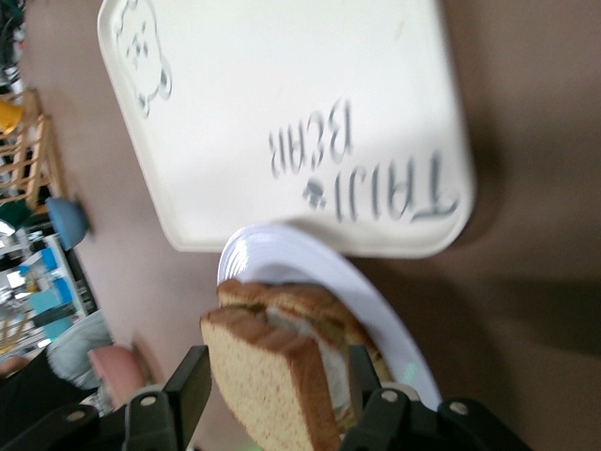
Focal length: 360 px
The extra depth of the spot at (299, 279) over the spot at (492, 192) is 3 in.
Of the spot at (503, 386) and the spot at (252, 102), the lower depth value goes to the spot at (503, 386).
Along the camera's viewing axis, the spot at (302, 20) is 8 in out.
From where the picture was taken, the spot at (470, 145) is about 6 in away.
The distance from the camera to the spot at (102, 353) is 38 in.
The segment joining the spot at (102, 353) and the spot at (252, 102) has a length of 38 in.
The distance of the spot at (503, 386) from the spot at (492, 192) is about 4 in.
